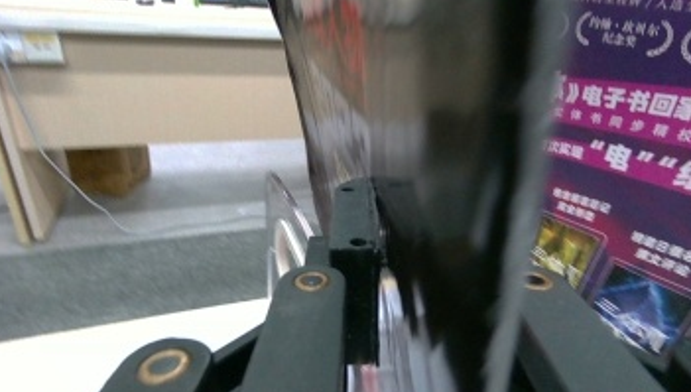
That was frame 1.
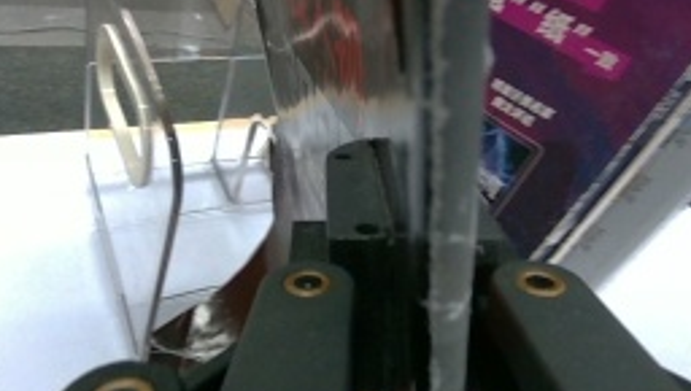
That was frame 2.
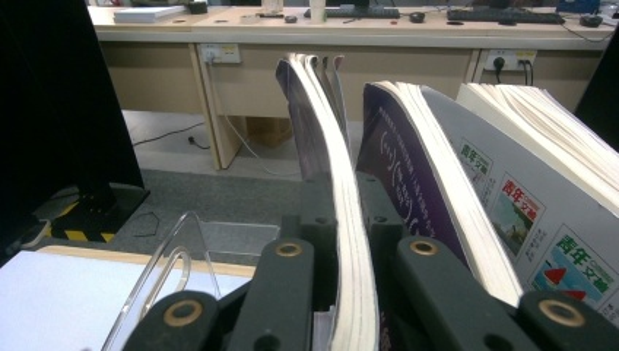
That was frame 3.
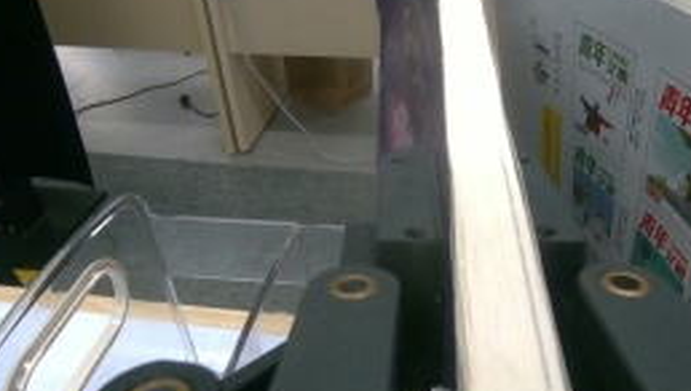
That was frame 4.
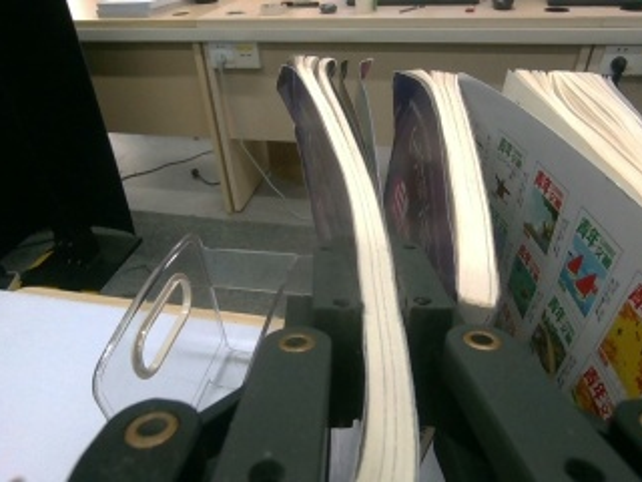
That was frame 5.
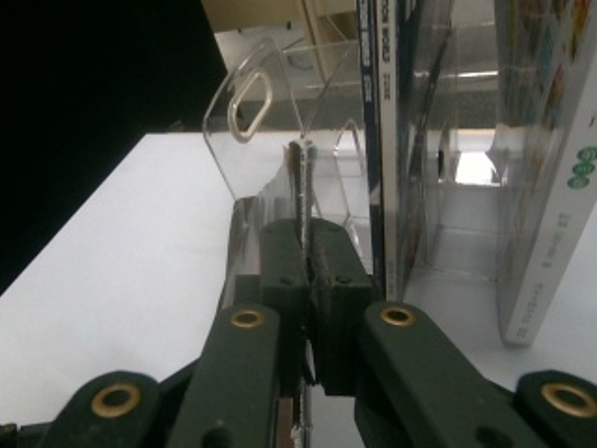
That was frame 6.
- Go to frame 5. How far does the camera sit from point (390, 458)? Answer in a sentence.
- From the lens, point (390, 458) is about 2.4 in away.
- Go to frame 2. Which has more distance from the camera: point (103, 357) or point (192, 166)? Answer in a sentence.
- Of the pair point (192, 166) and point (103, 357), the one farther out is point (192, 166).
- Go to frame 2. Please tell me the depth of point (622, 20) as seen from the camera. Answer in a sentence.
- The camera is separated from point (622, 20) by 8.1 in.
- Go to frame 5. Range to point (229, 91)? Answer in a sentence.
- Measured from the camera, point (229, 91) is 59.8 in away.
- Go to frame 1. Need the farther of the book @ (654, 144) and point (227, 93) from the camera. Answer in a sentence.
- Checking the book @ (654, 144) against point (227, 93), the farther from the camera turns out to be point (227, 93).
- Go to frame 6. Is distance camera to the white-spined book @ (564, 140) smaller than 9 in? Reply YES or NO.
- YES
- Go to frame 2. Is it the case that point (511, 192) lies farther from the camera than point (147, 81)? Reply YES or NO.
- YES
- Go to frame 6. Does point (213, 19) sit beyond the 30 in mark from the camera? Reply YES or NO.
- YES
